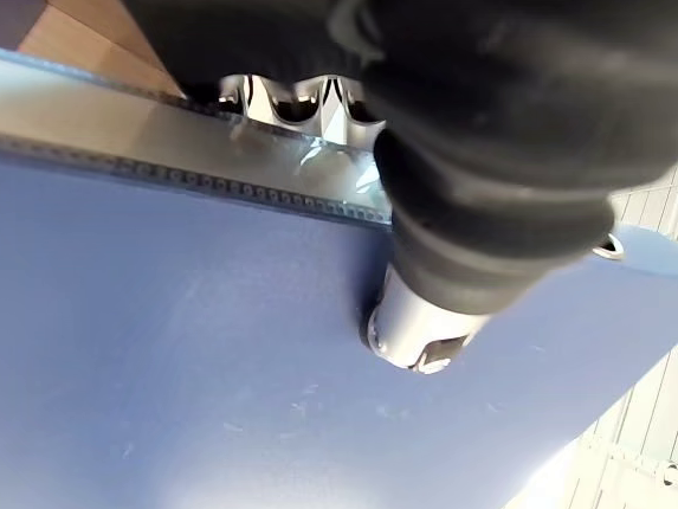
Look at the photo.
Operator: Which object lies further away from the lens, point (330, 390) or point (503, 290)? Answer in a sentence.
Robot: The farther one is point (330, 390).
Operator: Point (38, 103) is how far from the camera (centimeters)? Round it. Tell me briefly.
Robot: About 7 cm from the camera.
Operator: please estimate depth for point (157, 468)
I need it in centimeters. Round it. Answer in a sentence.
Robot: The camera is 13 cm from point (157, 468).
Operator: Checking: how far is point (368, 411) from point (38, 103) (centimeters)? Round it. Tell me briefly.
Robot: Around 13 cm, point to point.
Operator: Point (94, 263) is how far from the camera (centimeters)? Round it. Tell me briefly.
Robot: Maybe 8 cm.
